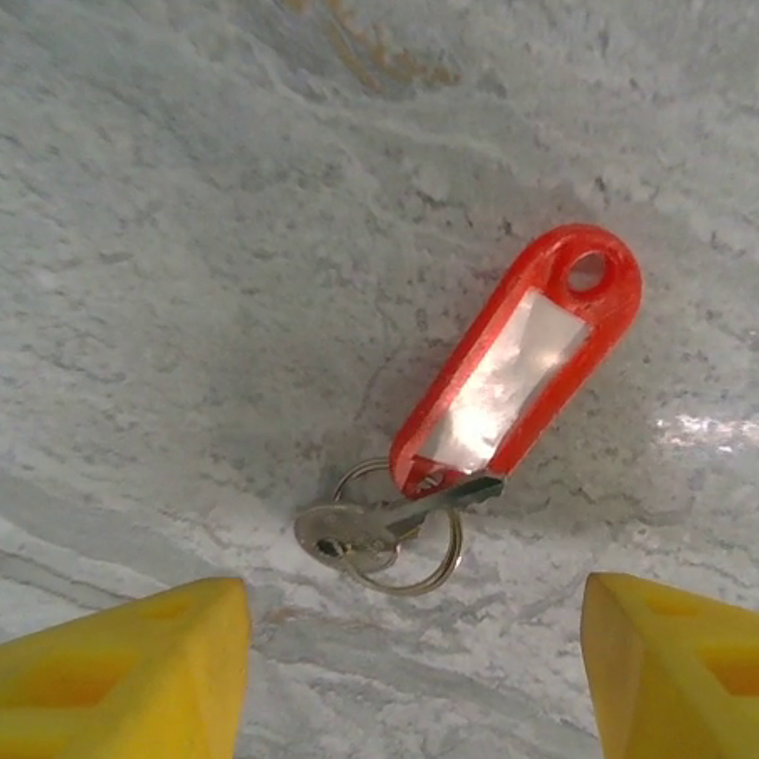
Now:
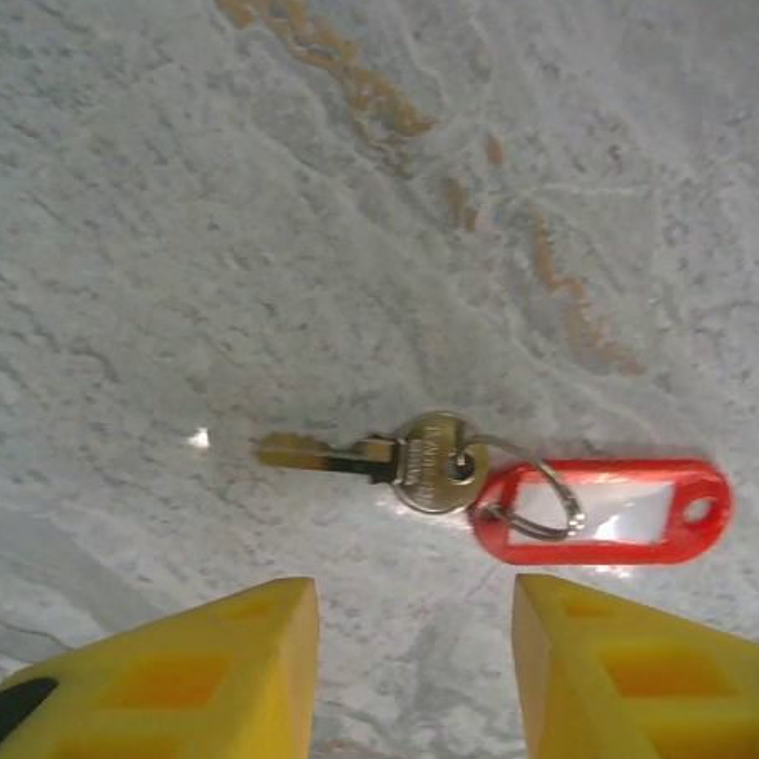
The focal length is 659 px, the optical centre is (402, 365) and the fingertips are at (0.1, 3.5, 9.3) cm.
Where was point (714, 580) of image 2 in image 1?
[668, 337]
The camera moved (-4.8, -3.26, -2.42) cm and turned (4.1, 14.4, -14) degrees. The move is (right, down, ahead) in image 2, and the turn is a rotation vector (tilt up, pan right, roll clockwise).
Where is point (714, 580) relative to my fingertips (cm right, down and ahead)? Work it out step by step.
Match in image 1: (668, 337)
Lens distortion: small
Corrected for the turn = (668, 337) rotated by (-4.1, -14.4, 14) degrees = (485, 426)
Shift in x = 485 - 714 = -229 px
Pixels from centre = 485 - 402 = 83 px
Depth = (focal length × move right - pixels from centre × move ahead) / shift = (659 × (-4.8) - 83 × (-2.42)) / (-229) = (-3163.2 - (-200.86)) / (-229) = -2962.34 / (-229) = 12.9 cm
Right of the camera = (x - centre x) × depth / focal length = (714 - 402) × 12.9 / 659 = 6.1 cm
Down from the camera = (y - centre y) × depth / focal length = (580 - 365) × 12.9 / 659 = 4.2 cm
From the fingertips = (right, down, depth) - fingertips = (6.1, 4.2, 12.9) - (0.1, 3.5, 9.3) = (6.0, 0.7, 3.6) cm
If I closed now, would that point be between the fingertips? no
